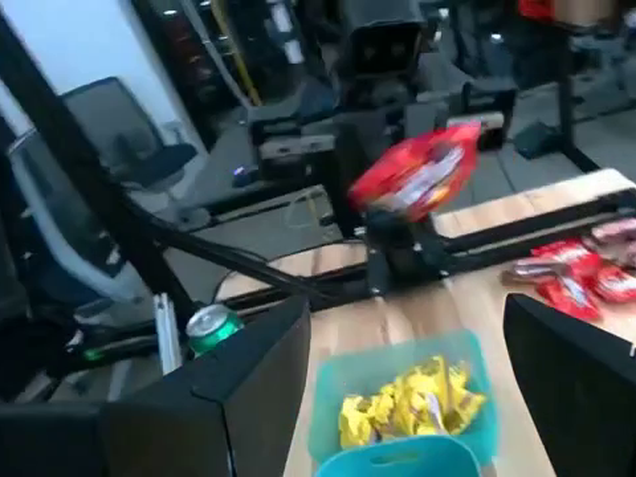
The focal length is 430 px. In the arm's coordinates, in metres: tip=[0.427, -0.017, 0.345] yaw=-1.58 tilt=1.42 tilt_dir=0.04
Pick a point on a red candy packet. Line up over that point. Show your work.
Red candy packet: at (419, 174)
Where the gripper would land: below the picture
Error right in the picture ≈ 0.010 m
Error up in the picture ≈ 0.122 m
Picture right, in the arm's axes = (cos(yaw), sin(yaw)) = (cos(-1.58), sin(-1.58)) = (-0.009, -1.000)
Picture up, in the arm's axes = (-sin(yaw), cos(yaw)) = (1.000, -0.009)
Move = error right × picture right + error up × picture up = 0.010 × (-0.009, -1.000) + 0.122 × (1.000, -0.009) = (0.122, -0.011) m
New position = tip + move = (0.427, -0.017) + (0.122, -0.011) = (0.549, -0.028) m
Distance to move = √(0.122² + (-0.011)²) = 0.122 m
Already lined up (within 0.02 m)? 0.122 ≥ 0.02, so no
